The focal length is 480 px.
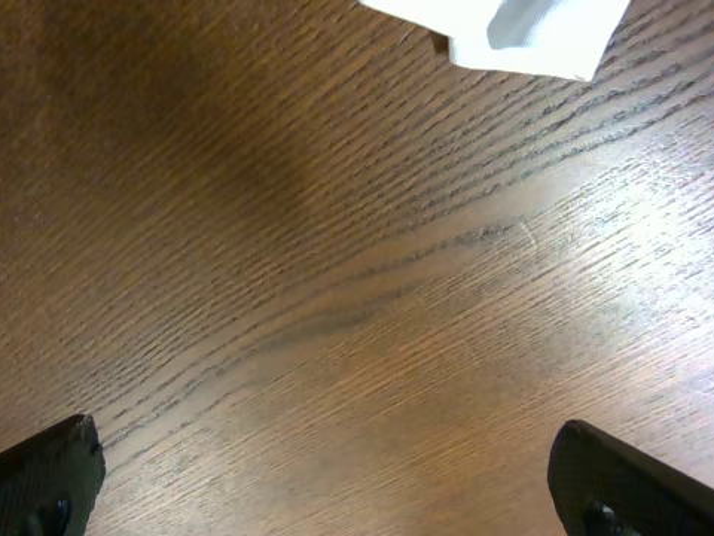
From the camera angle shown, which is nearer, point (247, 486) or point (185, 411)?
point (185, 411)

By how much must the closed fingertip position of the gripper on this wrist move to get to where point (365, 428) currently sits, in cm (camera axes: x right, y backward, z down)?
(0.9, -9.4, 2.8)

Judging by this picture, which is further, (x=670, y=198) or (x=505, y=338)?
(x=505, y=338)

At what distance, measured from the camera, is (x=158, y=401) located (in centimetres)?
17.5

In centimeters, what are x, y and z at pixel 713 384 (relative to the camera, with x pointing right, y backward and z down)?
(13.5, -19.1, 4.4)

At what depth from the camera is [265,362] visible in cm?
17.0

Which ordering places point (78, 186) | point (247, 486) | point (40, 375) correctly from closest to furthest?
point (78, 186)
point (40, 375)
point (247, 486)

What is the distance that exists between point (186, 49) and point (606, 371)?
0.18 metres

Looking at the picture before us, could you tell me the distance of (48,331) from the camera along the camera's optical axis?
15.6 cm

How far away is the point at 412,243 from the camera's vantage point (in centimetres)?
15.2

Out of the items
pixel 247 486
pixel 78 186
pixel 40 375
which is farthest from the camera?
pixel 247 486

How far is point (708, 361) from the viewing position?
185mm

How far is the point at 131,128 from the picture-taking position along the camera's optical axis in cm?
12.8

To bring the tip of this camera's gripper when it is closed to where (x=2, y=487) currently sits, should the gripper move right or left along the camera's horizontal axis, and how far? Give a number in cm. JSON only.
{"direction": "left", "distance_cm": 4.3}

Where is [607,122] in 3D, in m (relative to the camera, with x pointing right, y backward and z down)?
(0.070, -0.139, -0.041)

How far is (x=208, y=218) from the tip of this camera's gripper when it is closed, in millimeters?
78

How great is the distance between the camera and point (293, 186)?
0.460ft

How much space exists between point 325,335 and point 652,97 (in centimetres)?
11.9

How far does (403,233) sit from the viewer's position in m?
0.15

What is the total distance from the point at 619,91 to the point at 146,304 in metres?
0.15

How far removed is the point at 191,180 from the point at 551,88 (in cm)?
10.3

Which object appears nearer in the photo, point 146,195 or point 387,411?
point 146,195

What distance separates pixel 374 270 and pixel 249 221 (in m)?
0.04

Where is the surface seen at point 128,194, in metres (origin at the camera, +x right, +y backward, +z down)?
(-0.067, -0.136, -0.022)

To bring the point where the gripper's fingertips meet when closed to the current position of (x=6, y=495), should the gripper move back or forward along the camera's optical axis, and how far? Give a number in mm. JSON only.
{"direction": "back", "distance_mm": 30}

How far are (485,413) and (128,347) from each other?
134 mm

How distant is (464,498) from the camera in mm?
214
